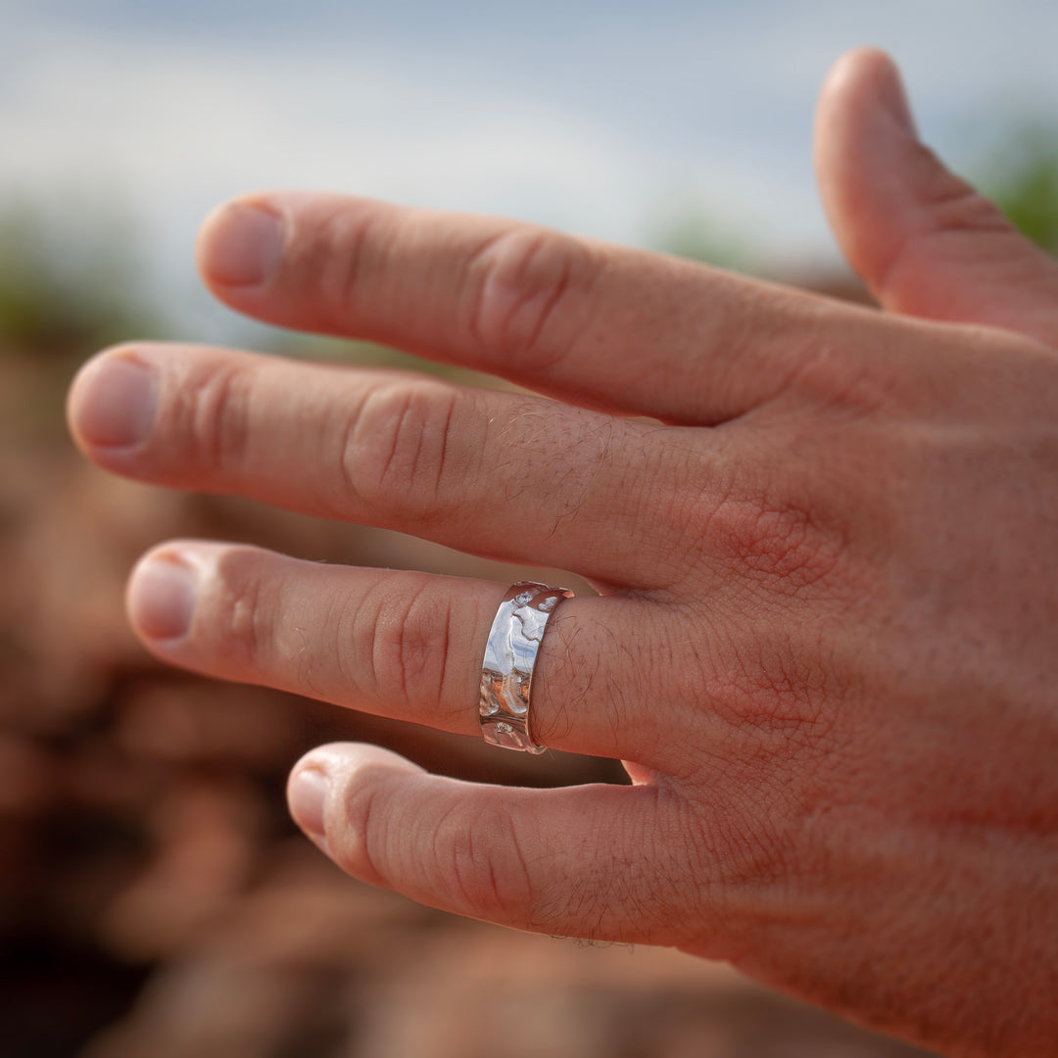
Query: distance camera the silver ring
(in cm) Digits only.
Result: 19.6
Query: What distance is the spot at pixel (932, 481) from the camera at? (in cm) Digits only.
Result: 20.2
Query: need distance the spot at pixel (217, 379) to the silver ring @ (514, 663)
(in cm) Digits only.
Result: 6.1
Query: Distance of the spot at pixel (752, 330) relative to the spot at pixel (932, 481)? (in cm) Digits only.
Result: 3.2
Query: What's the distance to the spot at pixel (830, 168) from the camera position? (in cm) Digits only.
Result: 22.9
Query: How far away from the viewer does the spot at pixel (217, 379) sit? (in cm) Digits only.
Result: 21.4
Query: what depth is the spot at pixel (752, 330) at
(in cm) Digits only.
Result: 20.8
